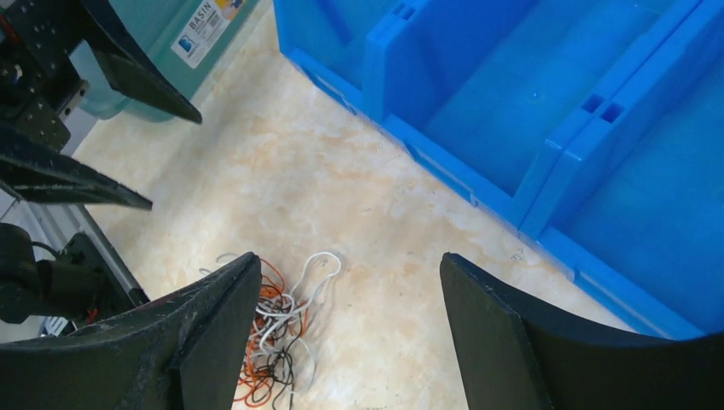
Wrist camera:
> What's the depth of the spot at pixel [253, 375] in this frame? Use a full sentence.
The spot at pixel [253, 375] appears at a camera distance of 13.4 in.
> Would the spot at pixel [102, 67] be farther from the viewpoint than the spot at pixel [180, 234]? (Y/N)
N
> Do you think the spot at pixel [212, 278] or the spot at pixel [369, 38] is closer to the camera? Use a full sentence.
In this photo, of the spot at pixel [212, 278] and the spot at pixel [369, 38], the one closer to the camera is the spot at pixel [212, 278].
